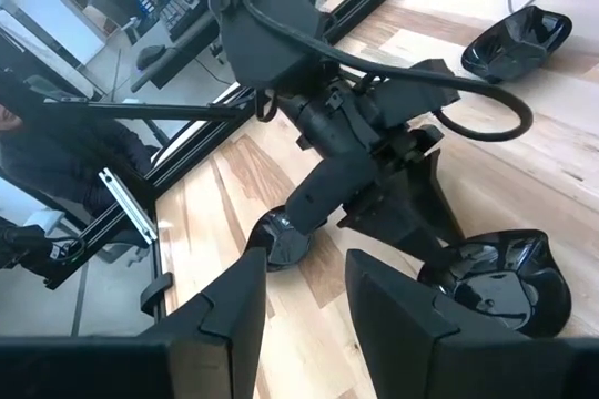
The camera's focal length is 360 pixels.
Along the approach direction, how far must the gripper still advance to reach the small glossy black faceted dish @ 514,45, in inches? 11.2 in in the pointing direction.
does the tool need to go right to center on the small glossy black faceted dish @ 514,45 Yep
